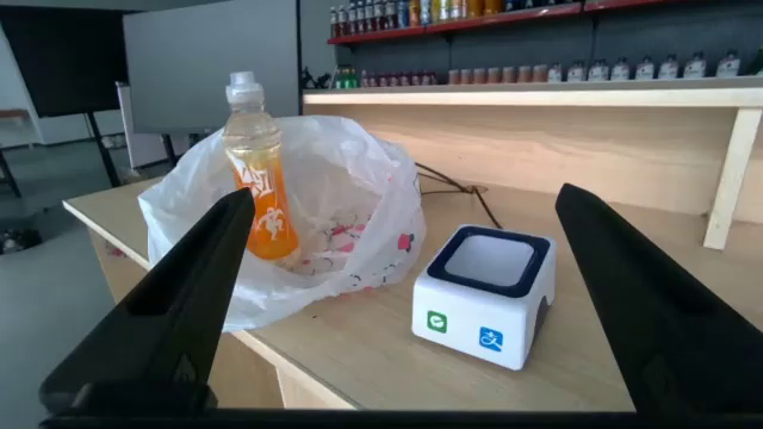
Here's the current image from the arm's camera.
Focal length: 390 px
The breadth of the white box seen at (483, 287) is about 107 mm.
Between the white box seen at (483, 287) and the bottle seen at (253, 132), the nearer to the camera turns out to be the white box.
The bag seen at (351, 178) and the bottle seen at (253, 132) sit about 169 mm from each other.
